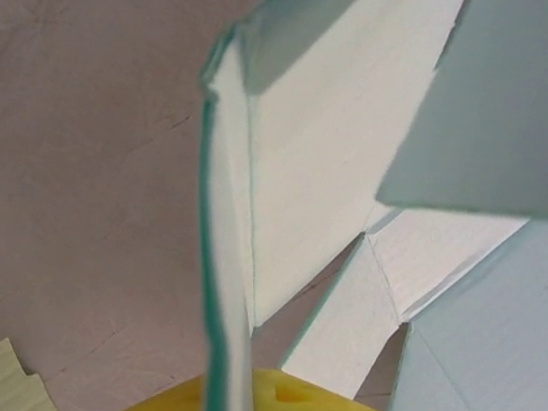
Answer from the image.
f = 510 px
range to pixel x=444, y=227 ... 185 mm.
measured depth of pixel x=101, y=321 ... 186 mm.
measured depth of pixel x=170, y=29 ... 202 mm.
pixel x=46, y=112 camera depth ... 194 mm.
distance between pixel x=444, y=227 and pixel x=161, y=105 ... 115 mm.
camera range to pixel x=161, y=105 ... 198 mm.
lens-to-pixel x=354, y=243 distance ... 189 mm.
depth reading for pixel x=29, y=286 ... 186 mm.
